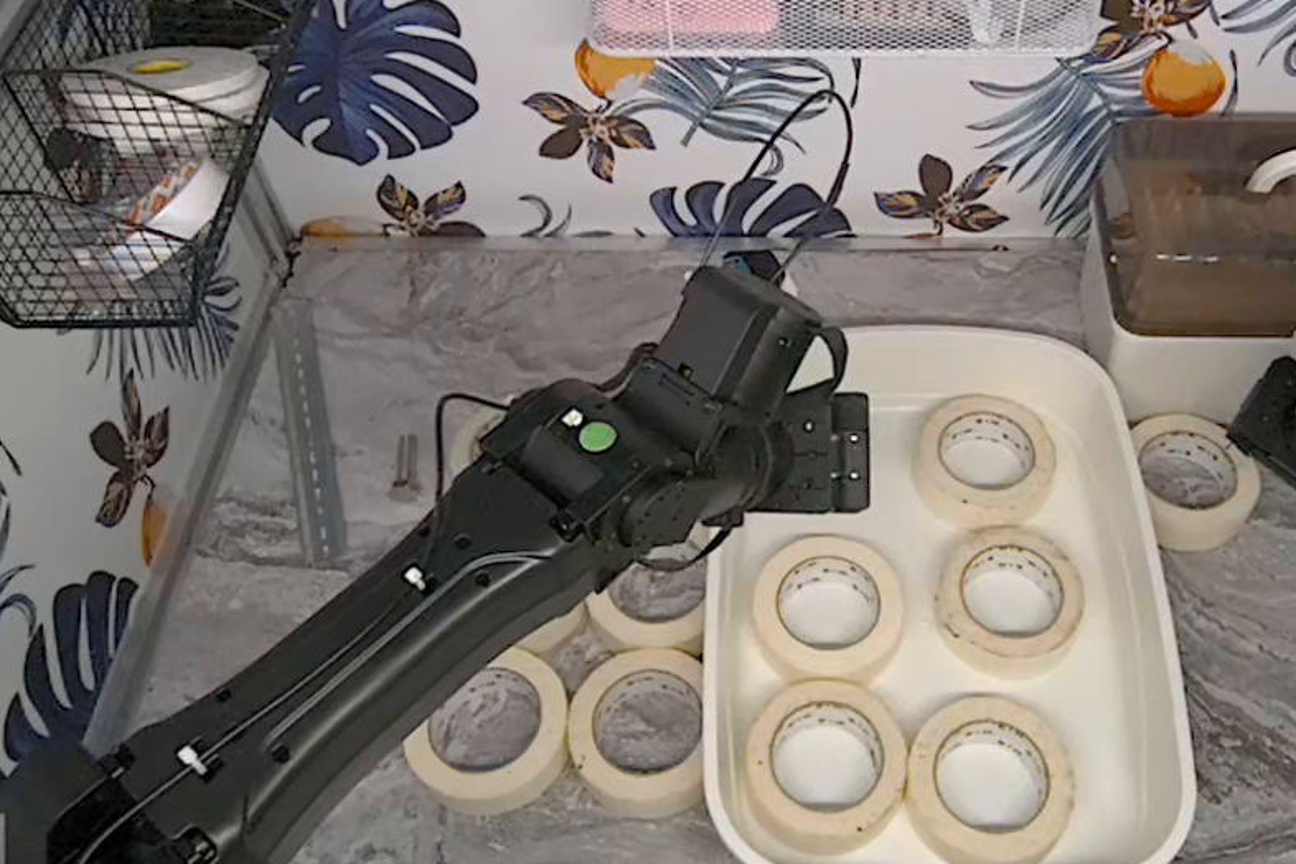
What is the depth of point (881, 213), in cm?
123.4
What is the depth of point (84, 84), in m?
0.80
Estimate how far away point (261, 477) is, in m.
1.07
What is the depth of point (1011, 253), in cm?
123.8
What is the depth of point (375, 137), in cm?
117.4
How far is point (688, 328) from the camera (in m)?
0.57
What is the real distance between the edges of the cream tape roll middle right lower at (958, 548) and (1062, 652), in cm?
11.1
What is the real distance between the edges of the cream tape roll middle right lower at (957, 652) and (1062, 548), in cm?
12.0
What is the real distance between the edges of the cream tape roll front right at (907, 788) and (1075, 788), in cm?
11.8
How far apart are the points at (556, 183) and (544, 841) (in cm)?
62.4
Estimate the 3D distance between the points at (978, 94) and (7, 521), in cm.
84.7
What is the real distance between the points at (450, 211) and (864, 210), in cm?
41.9
